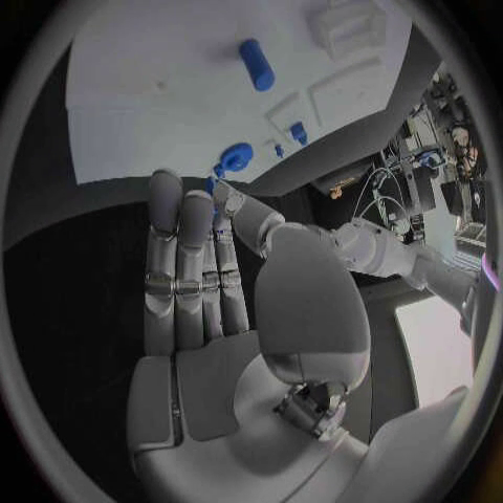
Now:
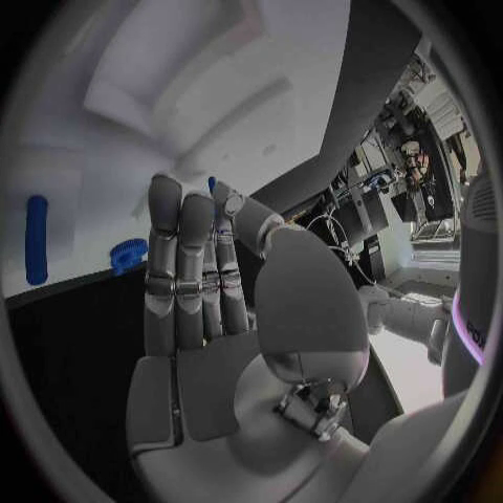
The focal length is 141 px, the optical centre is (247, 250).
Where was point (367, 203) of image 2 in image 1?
[417, 179]
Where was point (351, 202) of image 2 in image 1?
[401, 175]
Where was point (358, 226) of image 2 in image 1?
[407, 201]
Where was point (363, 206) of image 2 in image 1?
[413, 181]
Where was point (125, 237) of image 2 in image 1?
[244, 136]
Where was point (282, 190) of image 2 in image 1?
[350, 137]
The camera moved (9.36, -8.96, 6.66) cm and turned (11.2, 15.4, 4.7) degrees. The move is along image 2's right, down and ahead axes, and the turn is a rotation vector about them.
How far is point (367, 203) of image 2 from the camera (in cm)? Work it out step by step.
Same point in image 1: (417, 179)
Lens distortion: too large to triangulate
Estimated depth ≈ 91.9 cm
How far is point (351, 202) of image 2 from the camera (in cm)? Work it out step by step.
Same point in image 1: (401, 175)
Lens distortion: too large to triangulate
Estimated depth ≈ 103.7 cm
